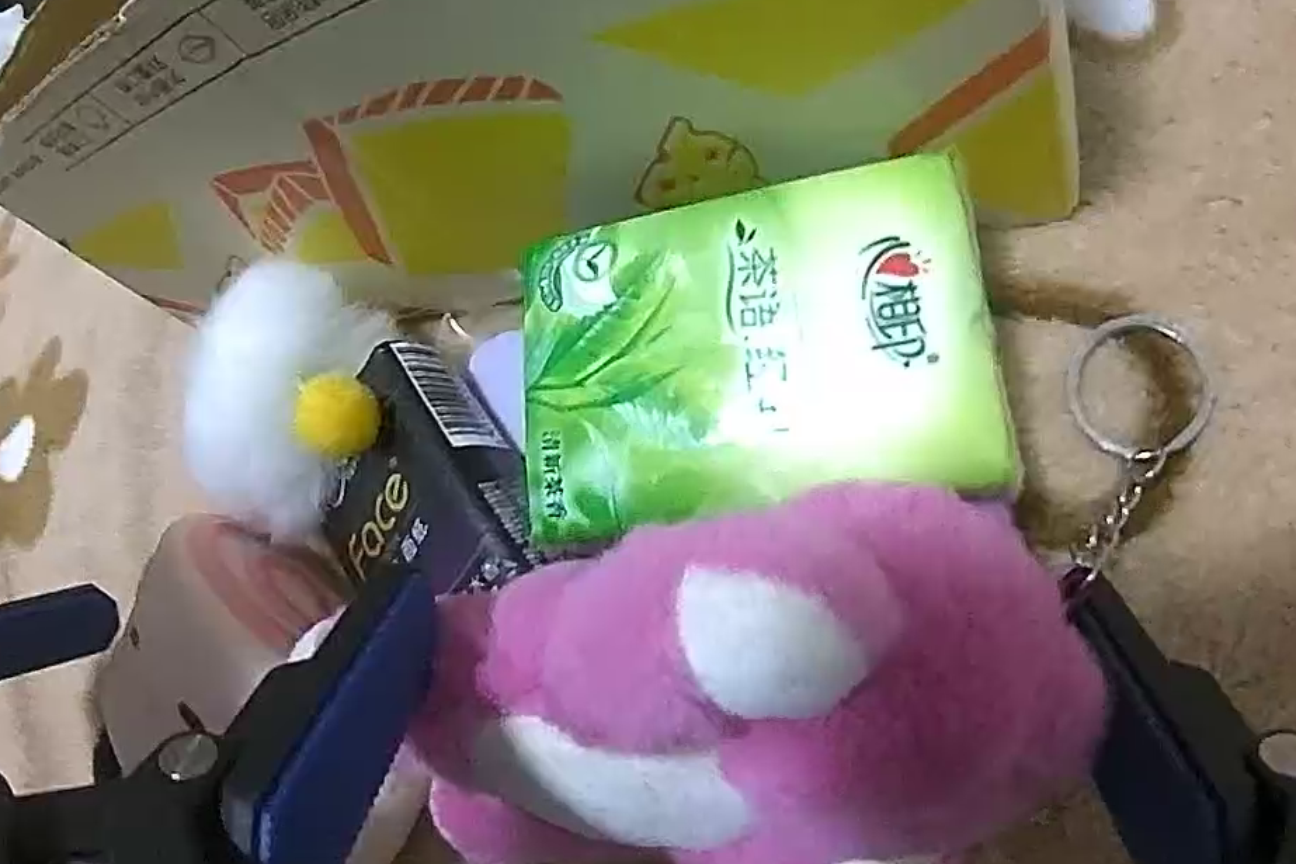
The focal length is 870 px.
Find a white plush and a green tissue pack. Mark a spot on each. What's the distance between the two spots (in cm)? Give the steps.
White plush: at (278, 328), depth: about 15.6 cm
Green tissue pack: at (761, 346), depth: about 12.4 cm
Offset across the image: about 9.5 cm
Depth offset = 15.6 - 12.4 = 3.2 cm
Distance = sqrt(offset across the image^2 + depth offset^2) = sqrt(9.5^2 + 3.2^2) = 10.0 cm
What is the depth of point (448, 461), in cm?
14.7
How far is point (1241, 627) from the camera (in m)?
0.112
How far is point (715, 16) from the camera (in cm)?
11.2
